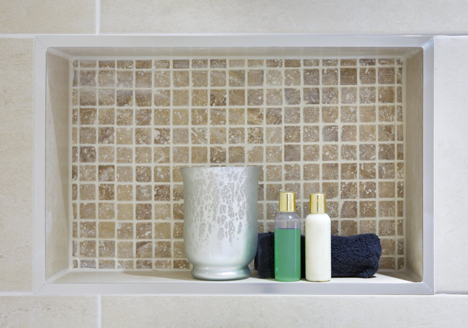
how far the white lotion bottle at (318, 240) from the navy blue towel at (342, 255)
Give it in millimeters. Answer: 49 mm
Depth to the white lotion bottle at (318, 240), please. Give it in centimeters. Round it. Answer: 101 cm
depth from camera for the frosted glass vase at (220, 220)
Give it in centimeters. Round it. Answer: 101 cm
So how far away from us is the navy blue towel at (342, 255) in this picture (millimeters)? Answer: 1033 mm
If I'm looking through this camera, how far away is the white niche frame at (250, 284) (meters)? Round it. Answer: 1.01 m
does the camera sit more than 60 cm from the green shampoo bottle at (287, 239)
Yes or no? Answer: yes
